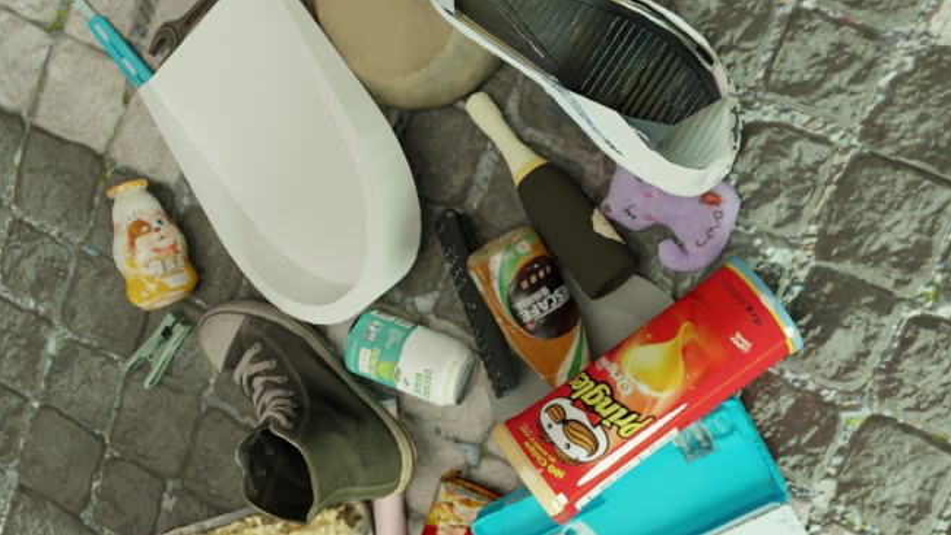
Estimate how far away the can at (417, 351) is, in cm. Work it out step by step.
Edge pixels: (343, 334), (471, 381)
Actual size across the view ~ 11.0 cm
Size in the image = sqrt((471 - 343)**2 + (381 - 334)**2) = 136 px
Focal length ~ 1340 px
Distance from the camera = focal length * actual size / size in the image = 1340 * 11.0 / 136 = 108.4 cm
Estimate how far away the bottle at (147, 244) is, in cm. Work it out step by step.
Edge pixels: (124, 181), (169, 305)
Actual size across the view ~ 11.3 cm
Size in the image = sqrt((169 - 124)**2 + (305 - 181)**2) = 132 px
Distance from the camera = focal length * actual size / size in the image = 1340 * 11.3 / 132 = 114.7 cm
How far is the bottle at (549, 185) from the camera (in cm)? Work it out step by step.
Edge pixels: (465, 99), (619, 287)
Actual size across the view ~ 18.3 cm
Size in the image = sqrt((619 - 465)**2 + (287 - 99)**2) = 243 px
Distance from the camera = focal length * actual size / size in the image = 1340 * 18.3 / 243 = 100.9 cm
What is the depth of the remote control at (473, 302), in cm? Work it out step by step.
Edge pixels: (445, 208), (510, 392)
Actual size across the view ~ 15.2 cm
Size in the image = sqrt((510 - 445)**2 + (392 - 208)**2) = 195 px
Distance from the camera = focal length * actual size / size in the image = 1340 * 15.2 / 195 = 104.5 cm
